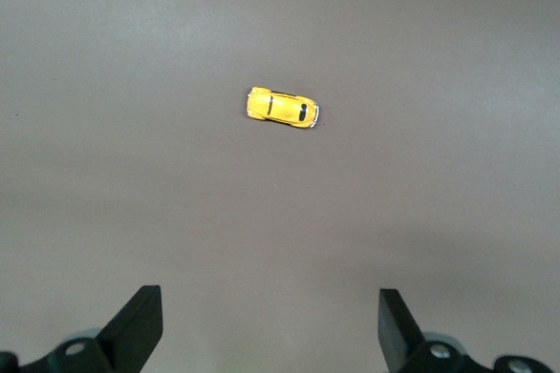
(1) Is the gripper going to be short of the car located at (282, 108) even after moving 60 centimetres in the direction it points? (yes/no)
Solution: no
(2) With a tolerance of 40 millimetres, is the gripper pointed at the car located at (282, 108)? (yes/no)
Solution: no
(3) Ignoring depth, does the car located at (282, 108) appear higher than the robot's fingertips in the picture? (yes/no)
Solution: yes
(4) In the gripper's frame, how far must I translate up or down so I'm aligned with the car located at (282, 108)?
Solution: up by 9.4 centimetres
